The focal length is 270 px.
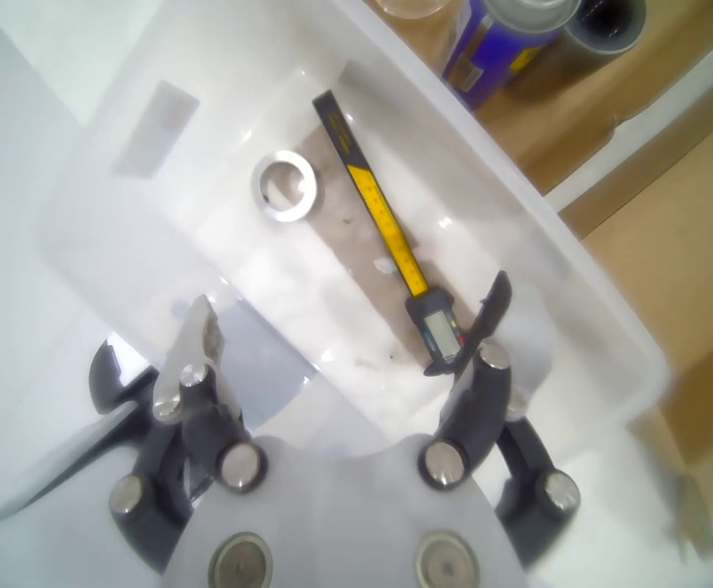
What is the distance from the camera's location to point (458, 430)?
6.5 centimetres

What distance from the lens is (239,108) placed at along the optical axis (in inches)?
7.82

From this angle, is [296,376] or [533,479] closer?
[533,479]

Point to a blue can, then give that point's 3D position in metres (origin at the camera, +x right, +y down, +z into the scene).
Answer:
(490, 45), at (0.063, -0.106, 0.109)

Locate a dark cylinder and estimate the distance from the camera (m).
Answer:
[602, 28], 0.110 m

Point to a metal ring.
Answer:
(287, 186)

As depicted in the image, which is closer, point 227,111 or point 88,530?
point 227,111

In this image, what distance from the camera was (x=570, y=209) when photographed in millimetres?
183

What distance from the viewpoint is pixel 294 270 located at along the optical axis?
22.5 cm

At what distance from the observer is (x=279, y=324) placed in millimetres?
238

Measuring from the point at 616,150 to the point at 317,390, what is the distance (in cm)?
31.3

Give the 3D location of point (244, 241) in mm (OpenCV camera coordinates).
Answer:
(-87, -36, 224)

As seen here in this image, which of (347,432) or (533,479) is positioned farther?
(347,432)

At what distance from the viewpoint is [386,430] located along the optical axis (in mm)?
254

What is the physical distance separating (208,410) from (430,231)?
0.185 metres

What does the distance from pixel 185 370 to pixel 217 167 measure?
0.608 ft

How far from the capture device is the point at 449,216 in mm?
203

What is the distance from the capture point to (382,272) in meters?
0.217

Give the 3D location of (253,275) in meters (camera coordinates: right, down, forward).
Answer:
(-0.082, -0.008, 0.230)

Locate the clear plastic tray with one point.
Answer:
[502,163]

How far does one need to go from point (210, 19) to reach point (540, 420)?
0.437 metres
